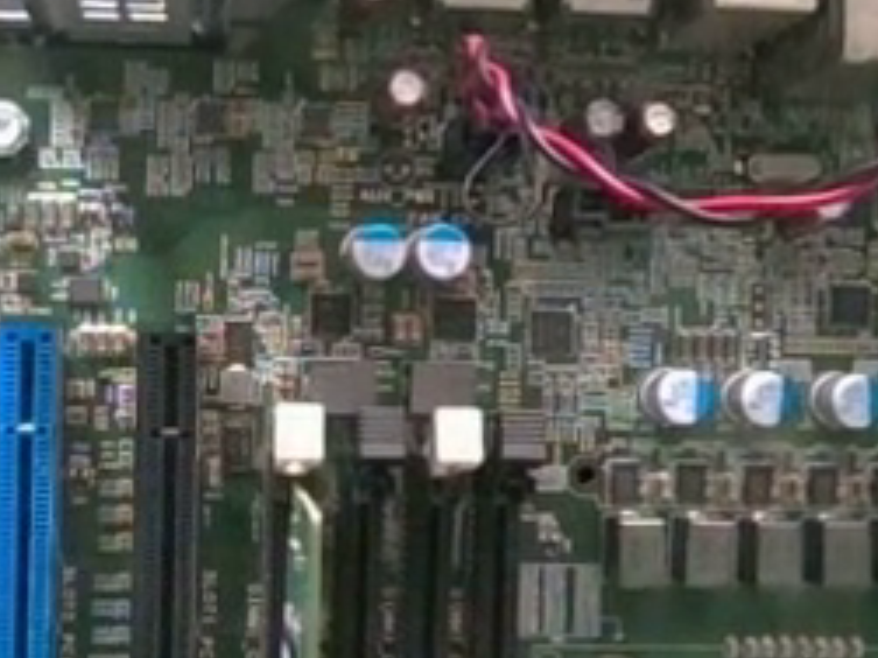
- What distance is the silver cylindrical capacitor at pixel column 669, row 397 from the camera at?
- About 0.204 meters from the camera.
